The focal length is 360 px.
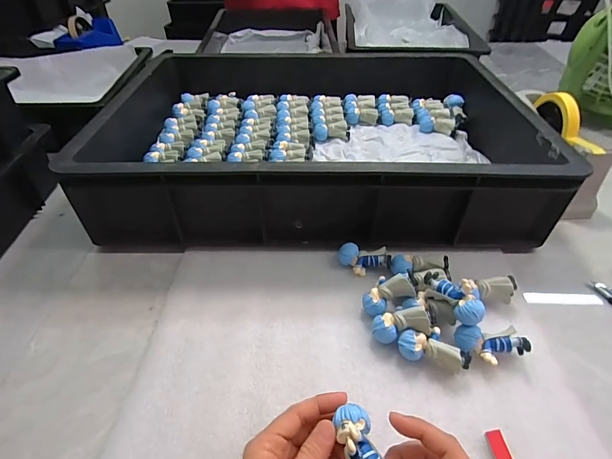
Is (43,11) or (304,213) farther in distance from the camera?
(43,11)

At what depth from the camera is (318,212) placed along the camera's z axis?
44.7 centimetres

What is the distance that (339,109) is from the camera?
2.075ft

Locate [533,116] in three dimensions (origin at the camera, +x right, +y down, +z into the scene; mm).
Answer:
(296, -147, 465)

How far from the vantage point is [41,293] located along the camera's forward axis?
1.360 feet

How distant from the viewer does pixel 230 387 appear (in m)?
0.33

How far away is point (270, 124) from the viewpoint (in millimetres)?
592

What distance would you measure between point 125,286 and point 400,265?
323 mm

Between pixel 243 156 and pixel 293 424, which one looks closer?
pixel 293 424

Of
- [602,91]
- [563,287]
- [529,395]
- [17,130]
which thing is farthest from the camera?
[602,91]

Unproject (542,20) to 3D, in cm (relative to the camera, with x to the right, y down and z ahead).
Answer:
(114.1, -101.0, 171.8)

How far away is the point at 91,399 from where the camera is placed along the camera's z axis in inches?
12.82

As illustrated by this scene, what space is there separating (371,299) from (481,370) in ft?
0.40

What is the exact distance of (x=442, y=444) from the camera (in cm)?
23.4

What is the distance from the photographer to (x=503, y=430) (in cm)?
30.1

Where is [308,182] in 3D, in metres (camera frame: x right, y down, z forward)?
(0.003, -0.053, 0.400)

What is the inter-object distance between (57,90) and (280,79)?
1.716 ft

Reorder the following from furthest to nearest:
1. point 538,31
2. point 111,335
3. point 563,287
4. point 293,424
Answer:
point 538,31
point 563,287
point 111,335
point 293,424

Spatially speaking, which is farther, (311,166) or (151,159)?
(151,159)

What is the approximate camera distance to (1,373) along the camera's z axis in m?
0.34

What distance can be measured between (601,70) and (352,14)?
2.104 feet

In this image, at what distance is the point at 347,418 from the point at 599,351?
0.28 meters

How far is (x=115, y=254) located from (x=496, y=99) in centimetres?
58.8
